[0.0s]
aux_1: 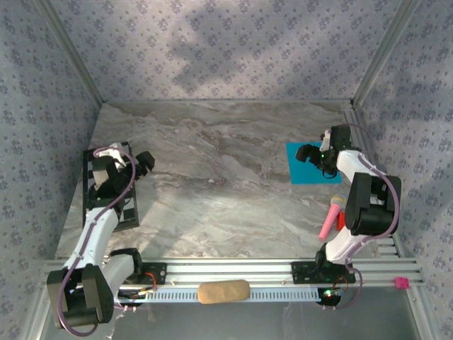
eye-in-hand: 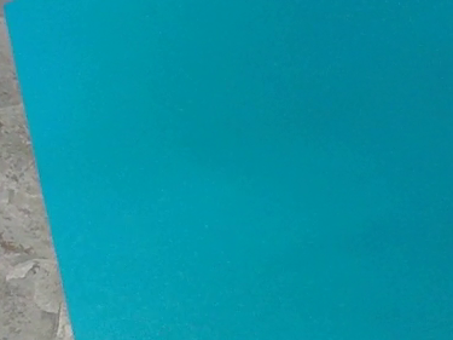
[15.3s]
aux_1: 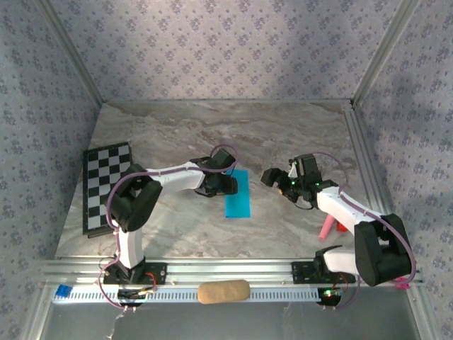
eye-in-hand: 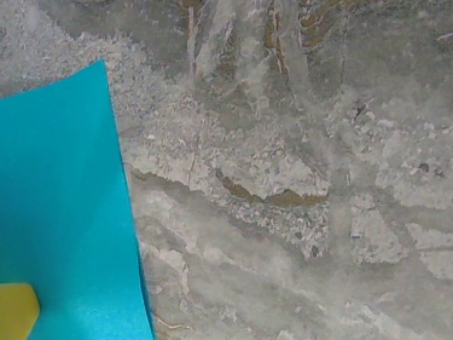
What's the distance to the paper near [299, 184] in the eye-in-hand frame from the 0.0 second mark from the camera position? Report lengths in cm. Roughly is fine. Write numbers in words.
Fourteen centimetres
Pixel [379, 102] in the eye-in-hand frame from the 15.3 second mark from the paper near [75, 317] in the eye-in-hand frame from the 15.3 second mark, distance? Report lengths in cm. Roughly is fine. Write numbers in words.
Sixteen centimetres
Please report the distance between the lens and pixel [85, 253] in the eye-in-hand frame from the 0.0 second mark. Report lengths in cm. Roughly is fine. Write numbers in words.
Sixteen centimetres
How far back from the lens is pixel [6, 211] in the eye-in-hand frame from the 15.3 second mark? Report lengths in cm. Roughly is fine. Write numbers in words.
Twenty-four centimetres
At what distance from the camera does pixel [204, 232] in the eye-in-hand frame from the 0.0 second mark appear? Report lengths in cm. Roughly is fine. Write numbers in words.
Fourteen centimetres
